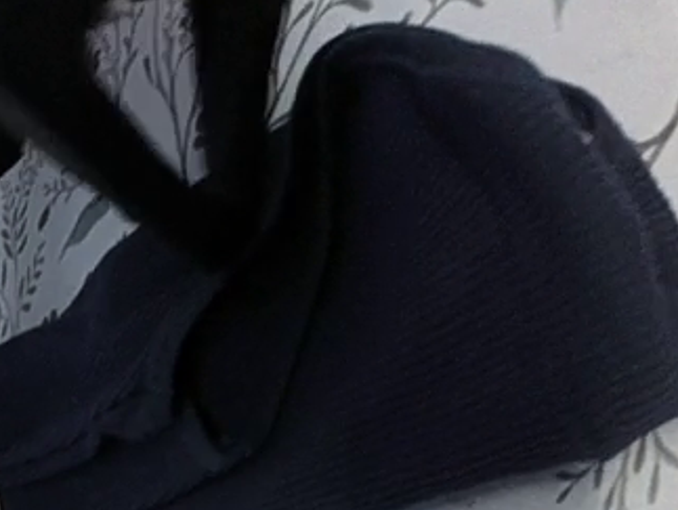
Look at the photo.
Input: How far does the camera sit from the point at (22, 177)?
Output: 27.5 cm.
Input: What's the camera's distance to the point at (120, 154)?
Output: 9.8 cm.
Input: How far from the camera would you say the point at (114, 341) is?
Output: 17.2 cm.
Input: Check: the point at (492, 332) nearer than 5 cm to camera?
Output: No.
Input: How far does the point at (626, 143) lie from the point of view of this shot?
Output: 12.3 cm.
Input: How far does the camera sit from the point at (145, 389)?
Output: 15.5 cm.
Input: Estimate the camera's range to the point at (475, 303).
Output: 12.3 cm.
